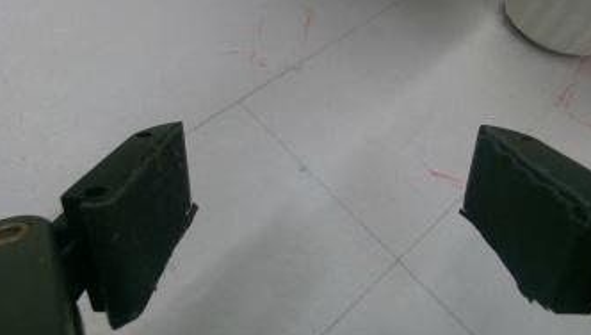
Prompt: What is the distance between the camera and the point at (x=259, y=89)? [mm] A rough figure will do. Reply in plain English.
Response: It's 172mm away.

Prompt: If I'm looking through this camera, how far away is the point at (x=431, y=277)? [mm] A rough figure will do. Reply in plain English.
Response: I'd say 134mm.

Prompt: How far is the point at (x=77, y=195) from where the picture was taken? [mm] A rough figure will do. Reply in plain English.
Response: Close to 71mm.

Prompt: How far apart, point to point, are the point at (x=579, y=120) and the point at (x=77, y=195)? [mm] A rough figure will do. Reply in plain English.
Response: Around 198mm.

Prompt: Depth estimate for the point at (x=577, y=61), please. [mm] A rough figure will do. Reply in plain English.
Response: The camera is 192mm from the point at (x=577, y=61).

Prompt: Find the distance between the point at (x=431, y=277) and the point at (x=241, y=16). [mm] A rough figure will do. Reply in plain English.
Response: ~148mm

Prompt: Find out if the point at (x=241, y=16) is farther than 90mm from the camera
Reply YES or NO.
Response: YES

